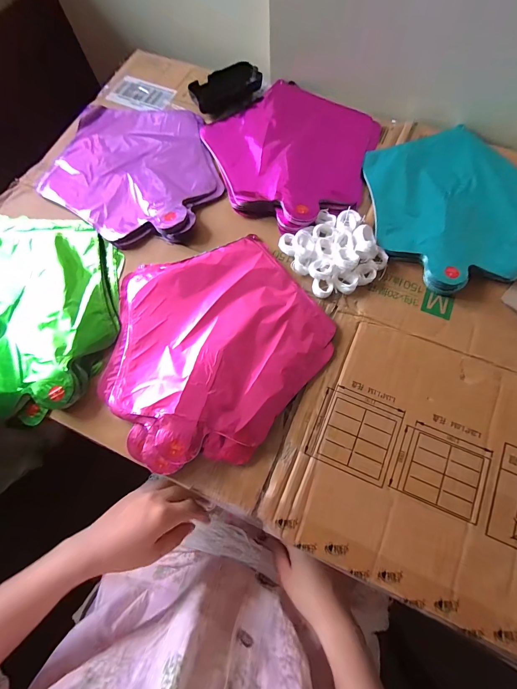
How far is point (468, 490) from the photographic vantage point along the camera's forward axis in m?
0.309

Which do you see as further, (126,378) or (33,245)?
(33,245)

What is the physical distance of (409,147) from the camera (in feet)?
1.481

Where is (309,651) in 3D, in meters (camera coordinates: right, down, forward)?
(0.059, 0.360, 0.368)

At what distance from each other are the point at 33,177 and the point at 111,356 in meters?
0.327

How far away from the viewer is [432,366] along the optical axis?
1.116 ft

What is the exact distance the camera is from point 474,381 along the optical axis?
0.337 m

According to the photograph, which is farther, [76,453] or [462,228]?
[76,453]

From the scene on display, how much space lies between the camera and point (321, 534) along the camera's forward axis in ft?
0.995

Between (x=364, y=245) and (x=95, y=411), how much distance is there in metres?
0.354

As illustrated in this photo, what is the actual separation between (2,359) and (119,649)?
31.8 cm

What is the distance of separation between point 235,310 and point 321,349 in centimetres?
10.6

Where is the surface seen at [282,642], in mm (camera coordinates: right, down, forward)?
(26, 319, 336)

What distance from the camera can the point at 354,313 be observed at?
1.199ft

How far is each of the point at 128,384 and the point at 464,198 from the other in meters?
0.472

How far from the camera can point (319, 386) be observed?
0.342m

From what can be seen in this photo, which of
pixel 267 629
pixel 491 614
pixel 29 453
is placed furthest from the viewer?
pixel 29 453

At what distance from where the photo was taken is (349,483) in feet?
1.032

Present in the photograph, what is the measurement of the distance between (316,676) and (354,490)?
22.9cm

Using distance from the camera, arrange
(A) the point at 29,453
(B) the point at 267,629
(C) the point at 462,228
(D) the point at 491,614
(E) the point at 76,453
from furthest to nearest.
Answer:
(E) the point at 76,453, (A) the point at 29,453, (C) the point at 462,228, (B) the point at 267,629, (D) the point at 491,614

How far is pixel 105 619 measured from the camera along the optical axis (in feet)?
1.168

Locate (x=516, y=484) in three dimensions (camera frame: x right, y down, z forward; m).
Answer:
(0.252, 0.137, 0.307)

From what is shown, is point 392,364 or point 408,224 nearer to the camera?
point 392,364
